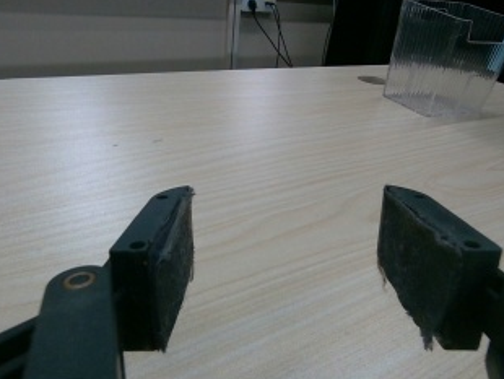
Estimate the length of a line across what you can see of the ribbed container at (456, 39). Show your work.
True size: about 12.2 cm
Edges: (393, 46), (499, 72)
Apparent size = sqrt((499 - 393)^2 + (72 - 46)^2) = 109 px
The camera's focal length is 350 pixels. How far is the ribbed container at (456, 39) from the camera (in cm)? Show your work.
Distance from the camera = focal length * true size / apparent size = 350 * 12.2 / 109 = 39.2 cm
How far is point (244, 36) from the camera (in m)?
1.653
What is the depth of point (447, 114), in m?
0.415
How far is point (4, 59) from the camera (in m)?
1.259
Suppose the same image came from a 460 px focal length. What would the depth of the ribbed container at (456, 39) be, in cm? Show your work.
Distance from the camera = focal length * true size / apparent size = 460 * 12.2 / 109 = 51.5 cm
